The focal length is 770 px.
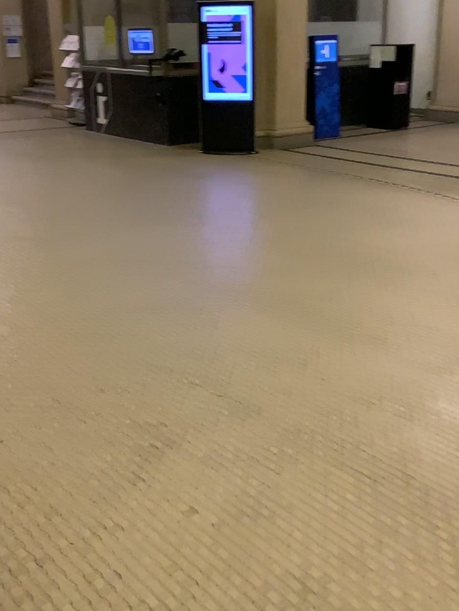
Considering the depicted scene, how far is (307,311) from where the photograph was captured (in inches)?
168

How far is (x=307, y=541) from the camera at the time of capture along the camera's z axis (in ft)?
7.83

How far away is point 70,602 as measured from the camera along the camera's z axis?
84.4 inches

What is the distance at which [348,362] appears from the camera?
3.64 metres

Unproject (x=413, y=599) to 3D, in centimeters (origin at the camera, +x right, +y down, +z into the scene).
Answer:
(51, 81, 214)

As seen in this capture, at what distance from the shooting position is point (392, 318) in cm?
416

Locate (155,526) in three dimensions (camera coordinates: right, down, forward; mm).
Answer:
(-237, 701, 2466)

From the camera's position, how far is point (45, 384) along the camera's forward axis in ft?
11.4

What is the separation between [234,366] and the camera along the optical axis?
3616mm

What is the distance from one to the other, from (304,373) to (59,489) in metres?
1.31

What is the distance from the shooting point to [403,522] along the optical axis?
2.47 m

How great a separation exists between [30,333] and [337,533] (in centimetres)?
221

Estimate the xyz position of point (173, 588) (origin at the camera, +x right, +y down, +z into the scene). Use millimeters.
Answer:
(-159, 799, 2198)

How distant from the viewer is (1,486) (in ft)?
8.84
